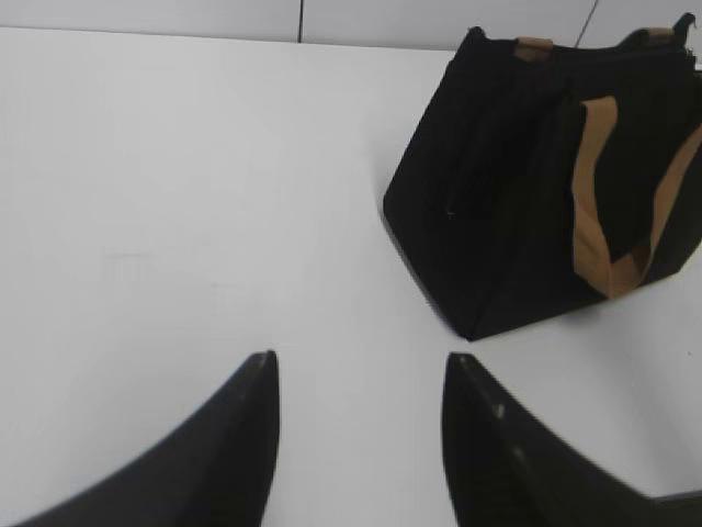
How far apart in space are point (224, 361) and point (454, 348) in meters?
0.150

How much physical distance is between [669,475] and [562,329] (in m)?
0.106

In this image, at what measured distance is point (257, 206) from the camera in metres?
0.430

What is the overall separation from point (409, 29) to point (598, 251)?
424mm

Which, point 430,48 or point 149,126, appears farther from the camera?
point 430,48

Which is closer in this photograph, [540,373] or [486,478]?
[486,478]

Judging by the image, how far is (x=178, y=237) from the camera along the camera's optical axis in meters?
0.398

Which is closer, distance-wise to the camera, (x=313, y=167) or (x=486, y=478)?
(x=486, y=478)

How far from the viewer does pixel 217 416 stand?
0.088m

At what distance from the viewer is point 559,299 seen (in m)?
0.362

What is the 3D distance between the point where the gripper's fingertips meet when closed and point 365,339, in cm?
23.9

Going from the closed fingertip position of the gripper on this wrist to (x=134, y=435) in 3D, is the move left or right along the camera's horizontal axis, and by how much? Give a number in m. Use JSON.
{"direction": "left", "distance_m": 0.123}

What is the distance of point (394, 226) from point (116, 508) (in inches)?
14.26

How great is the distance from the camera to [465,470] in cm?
10.0

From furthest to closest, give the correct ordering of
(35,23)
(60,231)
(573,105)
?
(35,23), (60,231), (573,105)

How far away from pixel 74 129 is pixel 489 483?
48.5 cm

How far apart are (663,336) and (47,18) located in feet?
2.131

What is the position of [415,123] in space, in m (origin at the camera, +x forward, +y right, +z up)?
(0.531, 0.060, 0.122)

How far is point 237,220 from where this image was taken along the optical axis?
41.7 cm

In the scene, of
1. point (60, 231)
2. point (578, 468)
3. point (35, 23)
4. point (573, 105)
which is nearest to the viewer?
point (578, 468)

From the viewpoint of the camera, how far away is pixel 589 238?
12.31 inches

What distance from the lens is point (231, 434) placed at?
0.272ft

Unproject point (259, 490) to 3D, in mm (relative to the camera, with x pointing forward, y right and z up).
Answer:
(100, -17, -45)

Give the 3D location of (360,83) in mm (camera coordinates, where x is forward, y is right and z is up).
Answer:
(571, 7, 173)

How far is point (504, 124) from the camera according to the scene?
0.981ft

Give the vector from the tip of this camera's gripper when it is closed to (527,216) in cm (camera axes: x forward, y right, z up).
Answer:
(17.9, 9.4, 4.9)

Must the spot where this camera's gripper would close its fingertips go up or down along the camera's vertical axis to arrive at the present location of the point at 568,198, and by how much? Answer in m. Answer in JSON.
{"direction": "up", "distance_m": 0.060}
